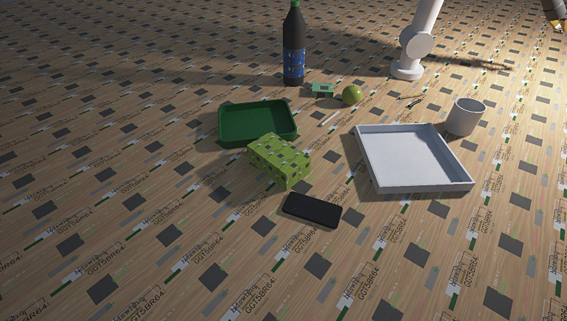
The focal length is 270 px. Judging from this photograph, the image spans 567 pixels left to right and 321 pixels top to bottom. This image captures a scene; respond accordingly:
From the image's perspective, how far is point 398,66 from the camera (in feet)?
3.90

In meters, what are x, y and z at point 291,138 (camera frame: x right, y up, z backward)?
(0.025, 0.070, -0.876)

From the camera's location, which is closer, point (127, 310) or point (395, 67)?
point (127, 310)

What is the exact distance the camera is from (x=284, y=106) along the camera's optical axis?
1.02 metres

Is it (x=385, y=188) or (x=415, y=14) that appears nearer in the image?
(x=385, y=188)

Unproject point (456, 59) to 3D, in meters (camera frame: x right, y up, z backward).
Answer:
(0.845, 0.495, -1.323)

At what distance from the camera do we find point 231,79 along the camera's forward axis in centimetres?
118.8

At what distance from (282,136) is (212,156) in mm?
227

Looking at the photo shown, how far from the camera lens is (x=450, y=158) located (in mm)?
798

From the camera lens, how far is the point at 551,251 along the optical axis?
1.972 feet

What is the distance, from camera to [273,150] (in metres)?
0.76

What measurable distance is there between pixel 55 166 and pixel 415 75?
1340mm

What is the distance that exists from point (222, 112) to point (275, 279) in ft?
2.10

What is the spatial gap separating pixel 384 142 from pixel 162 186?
2.239 feet

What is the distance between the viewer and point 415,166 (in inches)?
31.14

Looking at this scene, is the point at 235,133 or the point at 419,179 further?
the point at 235,133

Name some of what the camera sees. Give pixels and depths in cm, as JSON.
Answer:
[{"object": "mug", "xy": [465, 118], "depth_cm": 85.3}, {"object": "box", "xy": [279, 160], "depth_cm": 72.7}, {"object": "tray", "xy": [410, 159], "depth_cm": 81.2}]

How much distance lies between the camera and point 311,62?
130.9 cm
